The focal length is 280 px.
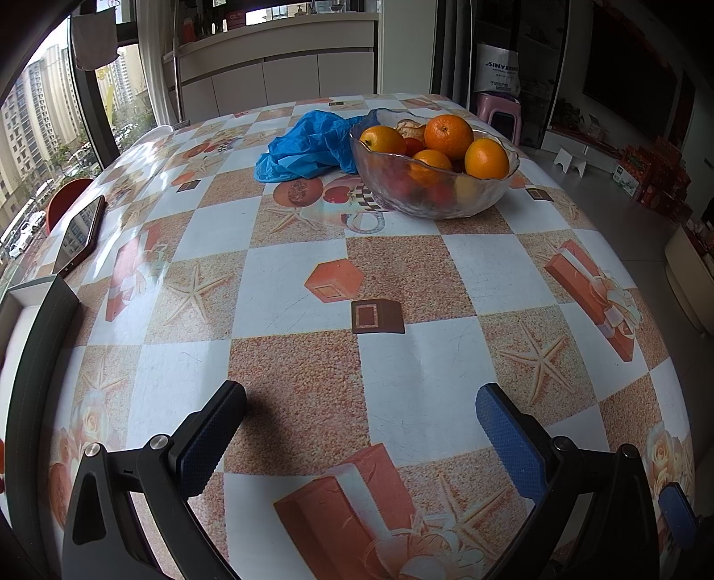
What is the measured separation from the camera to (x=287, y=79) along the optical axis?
1050 millimetres

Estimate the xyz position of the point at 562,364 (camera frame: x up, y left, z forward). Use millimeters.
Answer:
(-33, -113, 122)

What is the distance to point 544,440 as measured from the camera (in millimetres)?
64

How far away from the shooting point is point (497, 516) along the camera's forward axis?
0.082 m

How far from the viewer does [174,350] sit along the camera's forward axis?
128 mm

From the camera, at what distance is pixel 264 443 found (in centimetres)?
10.3

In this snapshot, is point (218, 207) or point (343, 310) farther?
point (218, 207)

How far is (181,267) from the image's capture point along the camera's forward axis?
0.542 ft

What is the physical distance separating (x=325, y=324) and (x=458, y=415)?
0.078m

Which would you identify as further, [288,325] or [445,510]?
[288,325]

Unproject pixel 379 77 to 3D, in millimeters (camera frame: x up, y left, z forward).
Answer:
(1171, -97, 1063)

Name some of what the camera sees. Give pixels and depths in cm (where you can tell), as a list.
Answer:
- dark box (45, 304)
- table (290, 277): 15.7 cm
- phone (77, 234)
- clear glass bowl (486, 191)
- crumpled blue plastic bag (303, 145): 21.0 cm

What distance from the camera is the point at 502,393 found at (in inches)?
3.83

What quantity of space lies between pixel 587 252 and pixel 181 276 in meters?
0.310

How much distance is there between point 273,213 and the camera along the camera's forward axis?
19.5 cm

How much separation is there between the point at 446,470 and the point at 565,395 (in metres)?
0.077

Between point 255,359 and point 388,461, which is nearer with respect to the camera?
point 388,461
